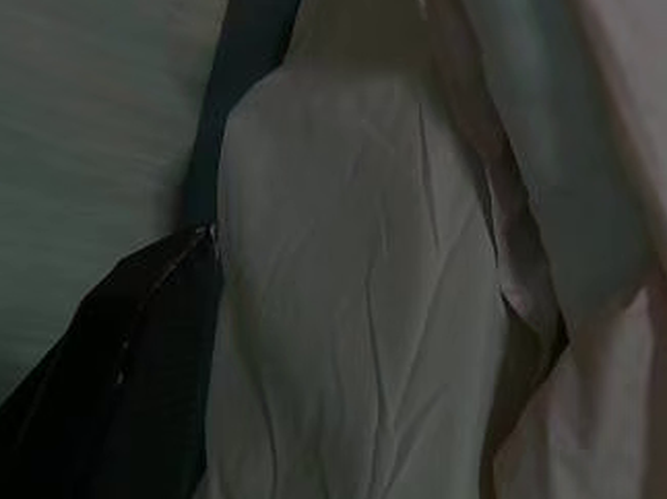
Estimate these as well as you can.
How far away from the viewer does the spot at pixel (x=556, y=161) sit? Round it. 30 cm or so.
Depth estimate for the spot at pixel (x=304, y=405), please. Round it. Approximately 39 cm.
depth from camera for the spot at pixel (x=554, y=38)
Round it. That's 29 cm.
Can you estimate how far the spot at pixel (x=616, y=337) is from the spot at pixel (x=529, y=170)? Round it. Roughly 8 cm in a straight line.
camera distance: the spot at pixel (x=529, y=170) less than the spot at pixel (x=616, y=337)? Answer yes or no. No
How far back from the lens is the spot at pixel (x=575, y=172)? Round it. 30 cm.
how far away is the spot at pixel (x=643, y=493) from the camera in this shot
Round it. About 27 cm.
